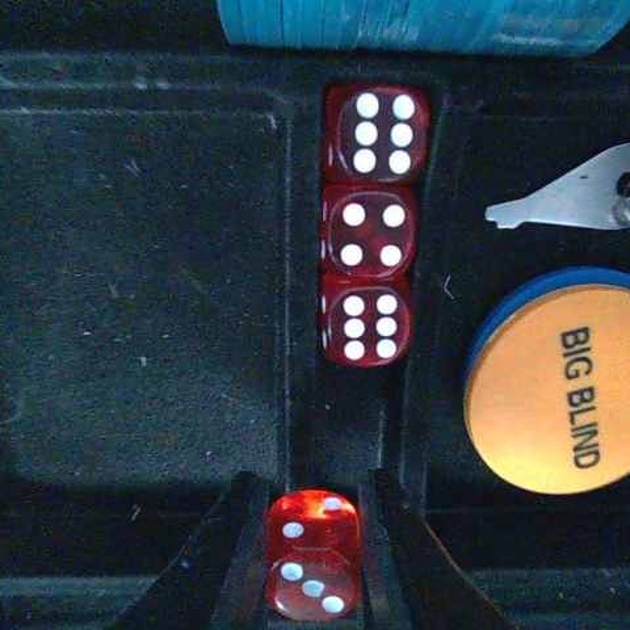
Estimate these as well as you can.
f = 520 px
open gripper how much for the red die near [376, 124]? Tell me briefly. To grasp the red die near [376, 124], the gripper must open about 1.7 cm.
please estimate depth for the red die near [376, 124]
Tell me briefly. Measured from the camera, the red die near [376, 124] is 8.3 cm away.
